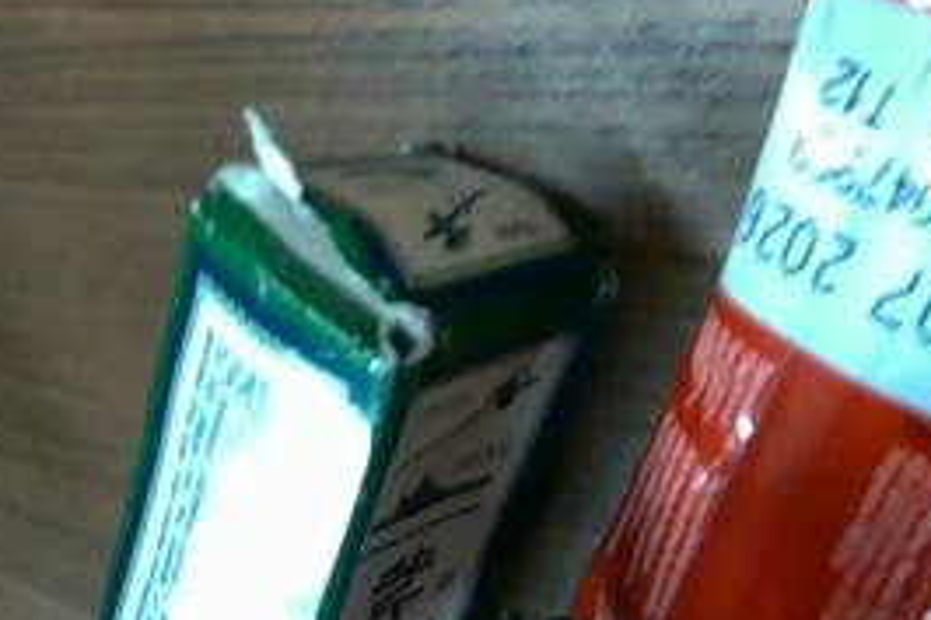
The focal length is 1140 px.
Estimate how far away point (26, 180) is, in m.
0.167
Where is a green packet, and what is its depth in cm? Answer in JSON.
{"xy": [390, 306], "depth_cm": 8.3}
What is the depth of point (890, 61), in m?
0.076
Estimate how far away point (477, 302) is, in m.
0.089
